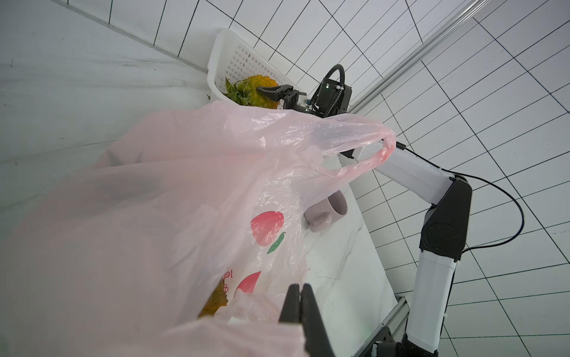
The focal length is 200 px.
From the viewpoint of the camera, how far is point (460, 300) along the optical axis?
1.990 feet

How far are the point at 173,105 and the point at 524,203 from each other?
90.2 cm

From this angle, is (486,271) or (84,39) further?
(486,271)

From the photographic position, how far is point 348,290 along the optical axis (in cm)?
54.6

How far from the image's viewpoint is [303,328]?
0.064 metres

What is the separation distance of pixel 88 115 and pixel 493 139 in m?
0.945

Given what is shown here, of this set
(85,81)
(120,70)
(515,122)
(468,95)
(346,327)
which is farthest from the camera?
(468,95)

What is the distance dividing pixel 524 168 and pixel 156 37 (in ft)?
3.257

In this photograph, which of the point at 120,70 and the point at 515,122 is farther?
the point at 515,122

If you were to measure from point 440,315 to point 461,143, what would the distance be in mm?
519

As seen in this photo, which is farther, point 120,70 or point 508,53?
point 508,53

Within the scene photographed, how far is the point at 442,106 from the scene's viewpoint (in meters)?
0.689

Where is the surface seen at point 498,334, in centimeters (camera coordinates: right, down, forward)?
(55.7, 39.9, 54.6)

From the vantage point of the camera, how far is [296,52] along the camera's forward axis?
2.000 ft

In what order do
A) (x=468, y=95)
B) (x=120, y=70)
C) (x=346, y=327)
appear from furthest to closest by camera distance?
(x=468, y=95), (x=346, y=327), (x=120, y=70)

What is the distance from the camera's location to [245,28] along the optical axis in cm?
51.2

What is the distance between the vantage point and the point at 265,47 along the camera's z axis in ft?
1.867

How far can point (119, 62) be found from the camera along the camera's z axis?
379 millimetres

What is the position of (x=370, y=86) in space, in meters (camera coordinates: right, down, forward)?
(0.316, -0.362, 0.832)

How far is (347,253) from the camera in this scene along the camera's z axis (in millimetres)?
616

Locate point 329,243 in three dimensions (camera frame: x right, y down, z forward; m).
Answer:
(0.100, 0.174, 0.578)

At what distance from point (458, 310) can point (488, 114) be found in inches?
22.24

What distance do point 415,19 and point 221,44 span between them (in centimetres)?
60.4
